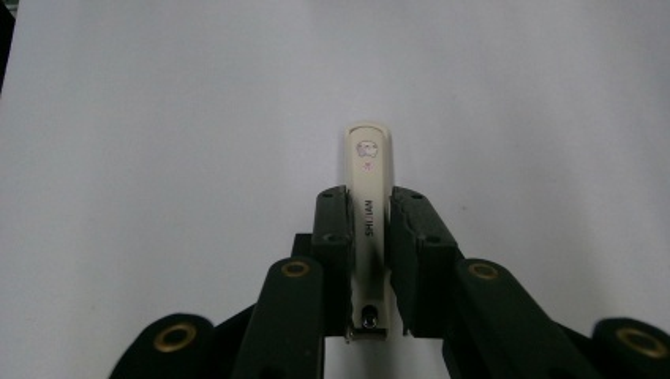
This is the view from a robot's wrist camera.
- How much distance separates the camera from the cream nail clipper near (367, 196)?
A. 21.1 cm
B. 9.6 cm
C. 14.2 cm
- B.
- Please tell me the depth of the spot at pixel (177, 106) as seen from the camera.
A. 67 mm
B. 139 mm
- B.
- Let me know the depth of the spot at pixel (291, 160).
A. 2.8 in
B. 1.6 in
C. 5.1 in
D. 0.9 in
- C.
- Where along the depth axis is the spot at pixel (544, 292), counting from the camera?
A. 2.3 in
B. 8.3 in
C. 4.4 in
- C.
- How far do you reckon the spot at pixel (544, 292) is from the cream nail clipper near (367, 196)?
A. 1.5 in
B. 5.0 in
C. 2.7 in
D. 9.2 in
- C.
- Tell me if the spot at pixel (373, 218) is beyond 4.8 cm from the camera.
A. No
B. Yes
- B.
